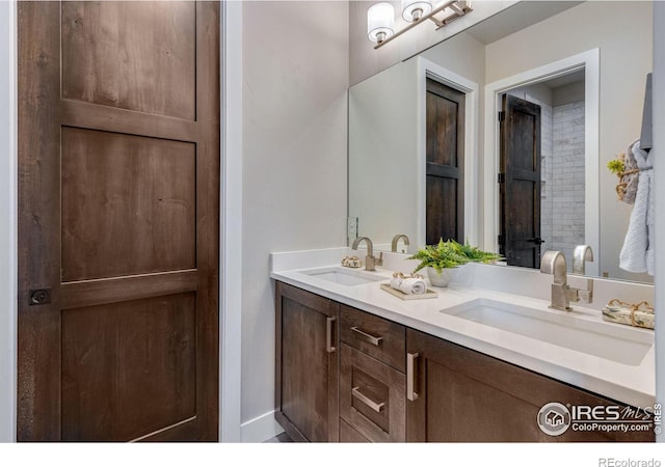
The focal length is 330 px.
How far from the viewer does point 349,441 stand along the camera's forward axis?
124 centimetres

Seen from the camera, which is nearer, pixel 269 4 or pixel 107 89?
pixel 107 89

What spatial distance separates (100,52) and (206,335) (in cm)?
124

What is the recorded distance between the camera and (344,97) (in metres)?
2.01

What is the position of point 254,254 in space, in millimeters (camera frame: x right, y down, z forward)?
(-388, 105, 1652)

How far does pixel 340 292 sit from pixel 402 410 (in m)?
0.46

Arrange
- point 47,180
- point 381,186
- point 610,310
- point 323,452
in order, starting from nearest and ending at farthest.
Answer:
point 323,452
point 610,310
point 47,180
point 381,186

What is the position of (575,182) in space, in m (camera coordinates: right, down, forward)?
(0.85, -0.18, 1.17)

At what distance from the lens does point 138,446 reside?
1.89ft

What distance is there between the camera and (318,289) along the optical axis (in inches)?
54.5

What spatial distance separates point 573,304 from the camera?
44.8 inches

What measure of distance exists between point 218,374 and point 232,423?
0.24m

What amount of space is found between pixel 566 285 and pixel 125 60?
5.99 ft

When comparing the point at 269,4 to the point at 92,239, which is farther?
the point at 269,4

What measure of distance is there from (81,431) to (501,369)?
4.96ft

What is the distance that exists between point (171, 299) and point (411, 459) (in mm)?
1253

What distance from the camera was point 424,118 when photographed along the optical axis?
1.65 m

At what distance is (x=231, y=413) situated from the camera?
1.58 meters

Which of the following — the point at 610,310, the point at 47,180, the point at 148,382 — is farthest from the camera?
the point at 148,382

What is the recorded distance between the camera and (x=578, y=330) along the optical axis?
3.33 ft

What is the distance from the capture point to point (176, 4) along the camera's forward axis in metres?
1.44

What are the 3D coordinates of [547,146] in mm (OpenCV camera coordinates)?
(795, -322, 1238)
